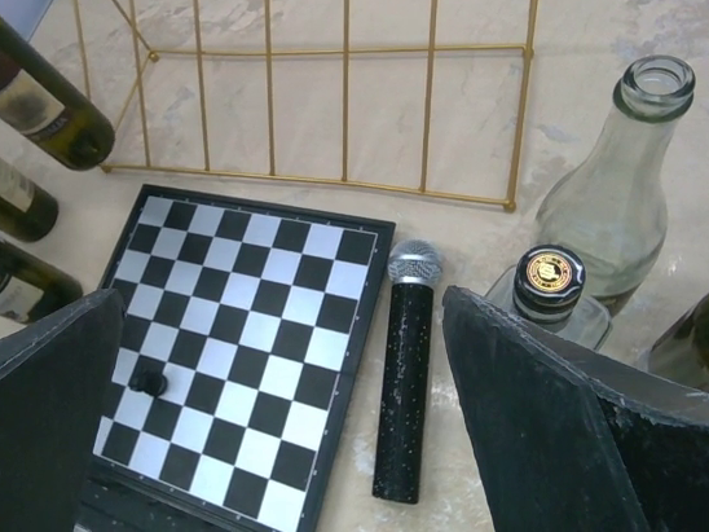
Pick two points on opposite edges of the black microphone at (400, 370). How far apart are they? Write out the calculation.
Physical size ~ 3.8 cm
Opposite edges: (385, 369), (428, 372)
Size in pixels = sqrt((428 - 385)**2 + (372 - 369)**2) = 43 px
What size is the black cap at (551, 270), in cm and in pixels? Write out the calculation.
Physical size ~ 3.2 cm
Opposite edges: (538, 312), (560, 246)
Size in pixels = sqrt((560 - 538)**2 + (312 - 246)**2) = 70 px
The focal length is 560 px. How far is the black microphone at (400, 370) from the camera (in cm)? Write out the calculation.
Distance = focal length * physical size / size in pixels = 560 * 3.8 / 43 = 49.5 cm
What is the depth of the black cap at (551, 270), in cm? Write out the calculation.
Distance = focal length * physical size / size in pixels = 560 * 3.2 / 70 = 25.6 cm
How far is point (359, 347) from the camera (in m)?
0.523
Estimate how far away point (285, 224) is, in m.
0.604
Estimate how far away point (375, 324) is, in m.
0.538
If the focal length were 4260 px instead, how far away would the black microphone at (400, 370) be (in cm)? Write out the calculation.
Distance = focal length * physical size / size in pixels = 4260 * 3.8 / 43 = 376.5 cm
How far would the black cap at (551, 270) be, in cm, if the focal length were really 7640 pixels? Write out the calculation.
Distance = focal length * physical size / size in pixels = 7640 * 3.2 / 70 = 349.3 cm
